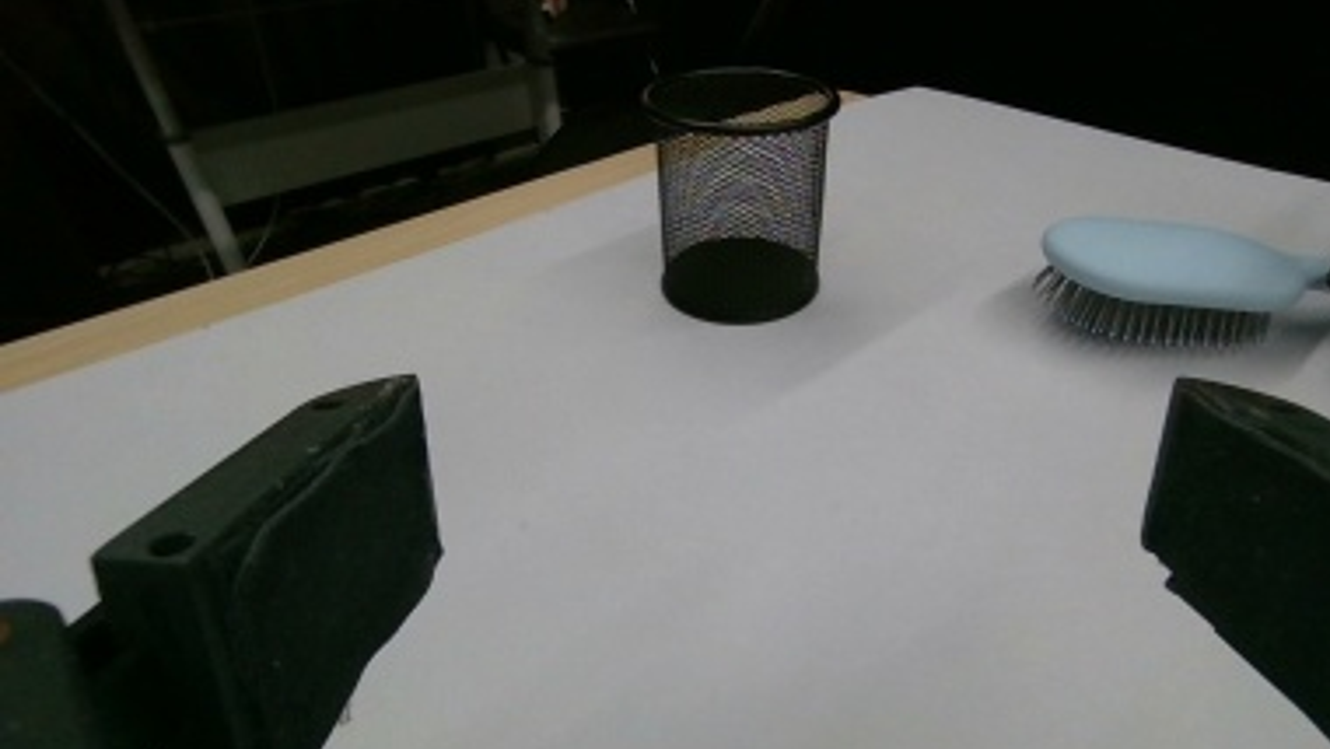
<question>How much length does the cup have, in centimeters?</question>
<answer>about 12.9 cm</answer>
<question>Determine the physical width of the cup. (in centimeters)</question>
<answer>about 7.5 cm</answer>
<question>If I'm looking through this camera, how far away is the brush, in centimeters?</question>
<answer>about 34.1 cm</answer>
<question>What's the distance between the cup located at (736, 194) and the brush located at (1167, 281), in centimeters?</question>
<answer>about 19.8 cm</answer>
